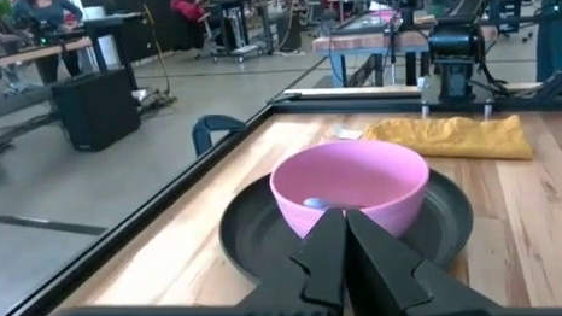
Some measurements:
How far is the point at 457,171 away from the point at 98,228 (cm)?

215.5 cm

What is the depth value of the point at 98,228 (cm)?

222.1 cm

Judging by depth only, is the point at 311,109 nearer to the viewer than the point at 285,6? True or false?

true

Given the point at 454,285 and the point at 88,30, return the one closer to the camera.

the point at 454,285

Distance of the point at 457,171 from camera < 100 cm? True or false?

true

Taking 20 cm as the threshold, is the point at 382,191 beyond it from the camera? True or false?

true

